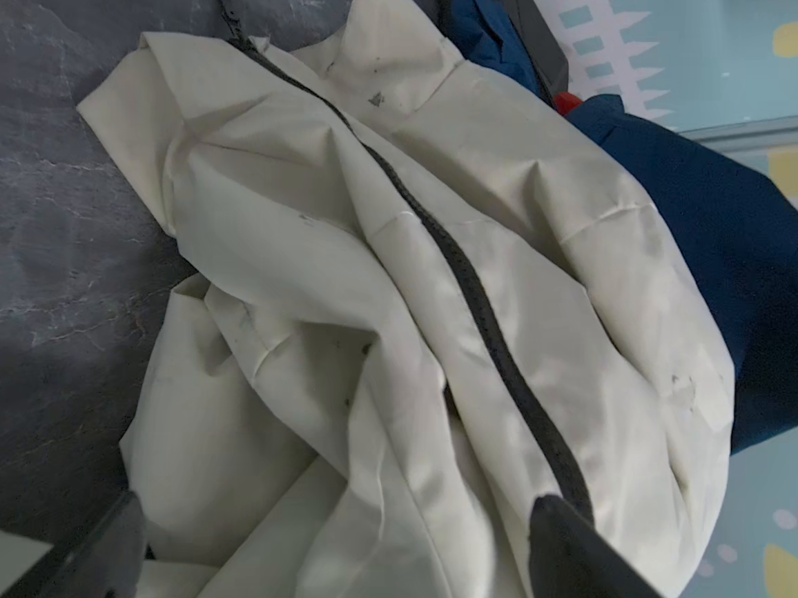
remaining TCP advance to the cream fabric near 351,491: 0.032 metres
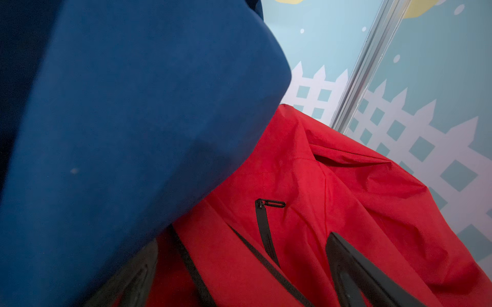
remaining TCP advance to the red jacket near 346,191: 0.116 metres
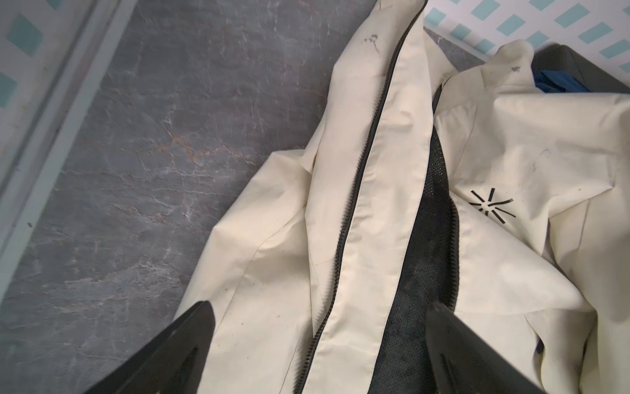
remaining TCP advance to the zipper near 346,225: 0.130 metres
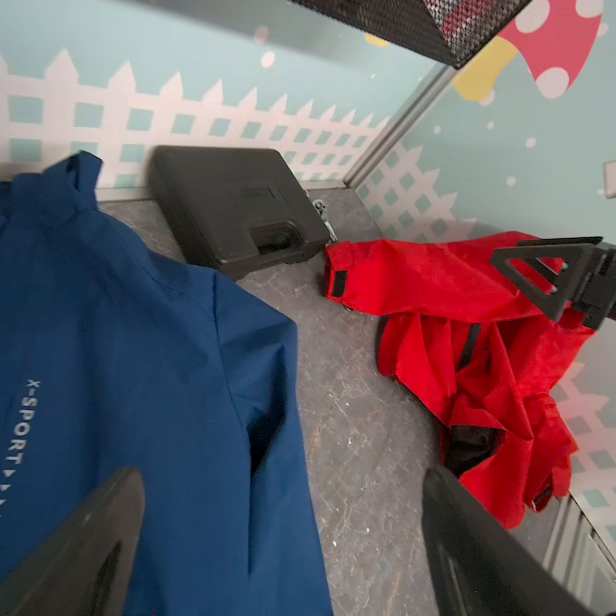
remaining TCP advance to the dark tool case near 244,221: 0.414 metres
